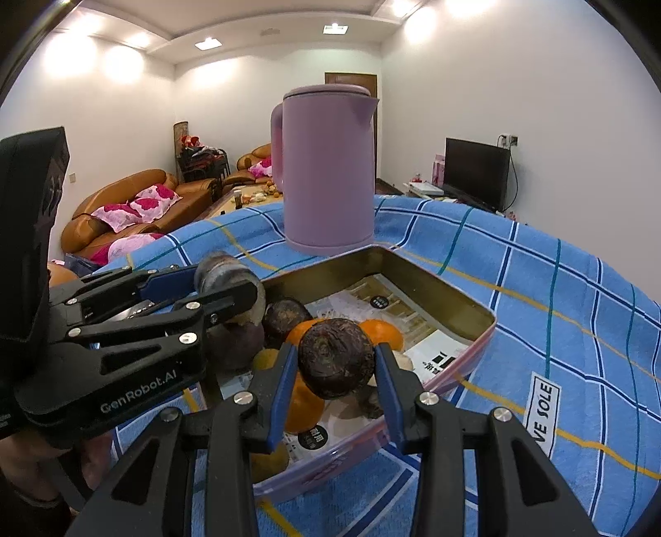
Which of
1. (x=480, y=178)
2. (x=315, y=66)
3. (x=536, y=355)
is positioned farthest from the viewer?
(x=315, y=66)

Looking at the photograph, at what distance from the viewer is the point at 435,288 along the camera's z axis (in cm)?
21.1

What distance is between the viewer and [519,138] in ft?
3.690

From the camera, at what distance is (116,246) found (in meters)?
0.966

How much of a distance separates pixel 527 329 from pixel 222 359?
28.5cm

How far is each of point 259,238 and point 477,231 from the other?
32.7cm

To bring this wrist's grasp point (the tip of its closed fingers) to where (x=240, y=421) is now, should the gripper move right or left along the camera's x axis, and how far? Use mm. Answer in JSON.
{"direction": "left", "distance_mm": 29}

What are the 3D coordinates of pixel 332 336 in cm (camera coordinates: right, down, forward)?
(0.0, 2.4, 11.9)

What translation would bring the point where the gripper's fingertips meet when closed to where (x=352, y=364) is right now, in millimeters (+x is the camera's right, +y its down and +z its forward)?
(8, 0, -18)

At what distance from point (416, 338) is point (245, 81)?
4592 mm

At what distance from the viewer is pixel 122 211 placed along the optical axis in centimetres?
152.0

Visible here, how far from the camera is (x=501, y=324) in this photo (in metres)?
0.214

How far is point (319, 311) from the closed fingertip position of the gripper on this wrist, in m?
0.115

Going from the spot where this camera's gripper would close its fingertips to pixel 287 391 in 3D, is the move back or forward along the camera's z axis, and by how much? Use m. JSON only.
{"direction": "back", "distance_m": 0.037}

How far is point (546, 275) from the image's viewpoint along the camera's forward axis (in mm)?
246

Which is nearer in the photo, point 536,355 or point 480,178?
point 536,355

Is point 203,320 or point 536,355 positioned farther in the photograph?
point 536,355

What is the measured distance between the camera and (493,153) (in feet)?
4.233

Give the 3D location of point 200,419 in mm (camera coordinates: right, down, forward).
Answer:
(-44, 45, 67)

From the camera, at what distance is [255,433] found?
0.064 metres

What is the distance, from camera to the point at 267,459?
0.348 feet

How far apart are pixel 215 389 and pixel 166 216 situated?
7.999 ft

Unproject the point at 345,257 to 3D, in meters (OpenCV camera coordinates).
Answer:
(0.012, -0.027, 0.244)

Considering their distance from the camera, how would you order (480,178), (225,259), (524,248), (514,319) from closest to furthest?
1. (225,259)
2. (514,319)
3. (524,248)
4. (480,178)

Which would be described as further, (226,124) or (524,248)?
(226,124)

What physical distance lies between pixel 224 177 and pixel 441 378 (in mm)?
4152

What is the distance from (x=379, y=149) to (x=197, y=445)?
4586 mm
